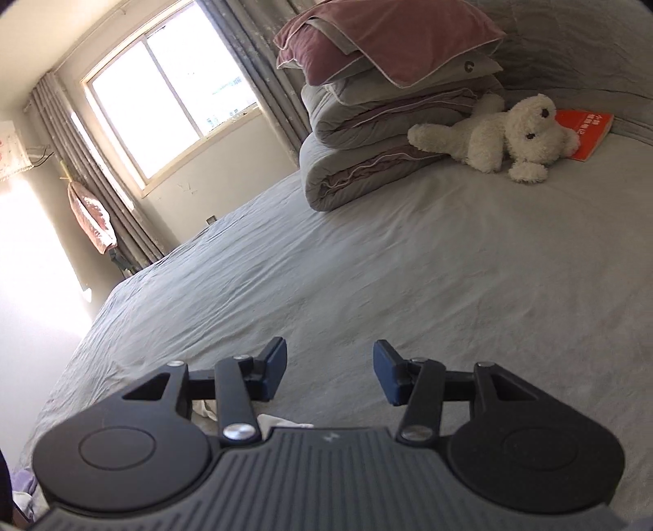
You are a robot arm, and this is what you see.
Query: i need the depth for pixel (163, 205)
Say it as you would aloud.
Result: Two thousand three hundred twenty-seven millimetres.
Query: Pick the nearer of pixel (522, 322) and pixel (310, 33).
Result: Pixel (522, 322).
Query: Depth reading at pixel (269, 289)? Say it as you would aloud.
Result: Five hundred fifty-five millimetres.
